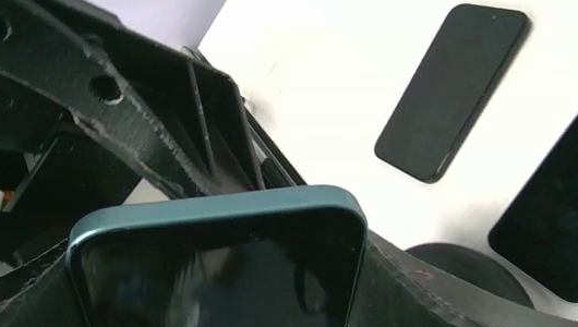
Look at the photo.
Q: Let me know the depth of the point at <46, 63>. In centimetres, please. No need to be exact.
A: I'd estimate 12 centimetres.
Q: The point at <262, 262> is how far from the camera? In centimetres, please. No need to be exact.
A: That's 12 centimetres.
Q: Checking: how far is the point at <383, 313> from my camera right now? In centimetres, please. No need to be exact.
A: The depth is 11 centimetres.
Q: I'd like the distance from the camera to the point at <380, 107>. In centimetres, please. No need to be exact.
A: I'd say 46 centimetres.
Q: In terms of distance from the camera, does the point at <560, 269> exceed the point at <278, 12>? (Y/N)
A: N
